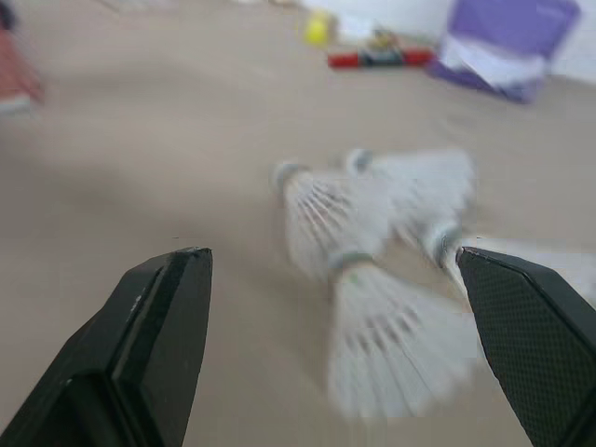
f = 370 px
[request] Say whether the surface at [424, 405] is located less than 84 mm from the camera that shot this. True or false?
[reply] false
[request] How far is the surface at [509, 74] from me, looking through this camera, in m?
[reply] 0.379
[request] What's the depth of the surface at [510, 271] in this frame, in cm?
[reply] 7.8
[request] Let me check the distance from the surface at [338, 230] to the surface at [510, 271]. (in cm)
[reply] 12.1
